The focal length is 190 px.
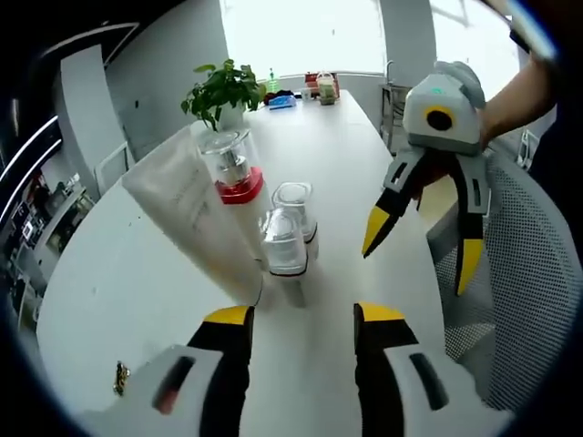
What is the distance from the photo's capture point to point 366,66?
154.9 cm

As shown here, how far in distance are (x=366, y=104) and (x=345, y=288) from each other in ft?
7.481

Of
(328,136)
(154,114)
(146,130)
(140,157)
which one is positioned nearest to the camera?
(328,136)

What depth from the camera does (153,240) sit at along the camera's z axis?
30.4cm

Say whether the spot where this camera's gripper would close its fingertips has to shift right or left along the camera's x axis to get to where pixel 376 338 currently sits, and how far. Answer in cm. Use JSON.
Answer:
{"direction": "right", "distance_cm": 3.9}

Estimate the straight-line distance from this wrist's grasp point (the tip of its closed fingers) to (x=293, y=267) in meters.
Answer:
0.018

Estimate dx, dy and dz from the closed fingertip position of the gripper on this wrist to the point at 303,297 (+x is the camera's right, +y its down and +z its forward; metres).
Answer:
(0.012, 0.039, 0.081)

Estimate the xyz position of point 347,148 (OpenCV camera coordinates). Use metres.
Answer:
(0.134, -0.177, 0.458)

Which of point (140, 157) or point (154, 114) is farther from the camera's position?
point (140, 157)

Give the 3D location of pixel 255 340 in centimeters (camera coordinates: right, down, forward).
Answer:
(-4.2, 13.1, 17.2)

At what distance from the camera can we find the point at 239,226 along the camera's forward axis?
0.155 meters

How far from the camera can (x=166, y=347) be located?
16.0 centimetres

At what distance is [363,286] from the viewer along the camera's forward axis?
20.3 cm

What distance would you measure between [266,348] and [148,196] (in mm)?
179

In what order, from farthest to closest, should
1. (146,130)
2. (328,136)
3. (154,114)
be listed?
(146,130), (154,114), (328,136)

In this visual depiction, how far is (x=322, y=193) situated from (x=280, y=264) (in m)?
0.227

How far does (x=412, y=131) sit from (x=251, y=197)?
0.156 m

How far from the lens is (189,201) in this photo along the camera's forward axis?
0.305 feet

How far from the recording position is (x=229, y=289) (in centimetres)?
14.1

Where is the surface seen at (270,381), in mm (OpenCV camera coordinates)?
(-25, 161, 138)

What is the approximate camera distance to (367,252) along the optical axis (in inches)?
6.83

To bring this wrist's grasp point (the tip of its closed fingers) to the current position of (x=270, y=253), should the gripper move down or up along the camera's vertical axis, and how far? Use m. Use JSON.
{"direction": "up", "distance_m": 0.027}

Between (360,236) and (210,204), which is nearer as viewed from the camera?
(210,204)

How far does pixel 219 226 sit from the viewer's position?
11.9 centimetres

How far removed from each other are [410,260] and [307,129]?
1.759ft

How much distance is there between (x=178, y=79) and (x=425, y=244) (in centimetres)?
300.9

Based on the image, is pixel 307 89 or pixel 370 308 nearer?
pixel 370 308
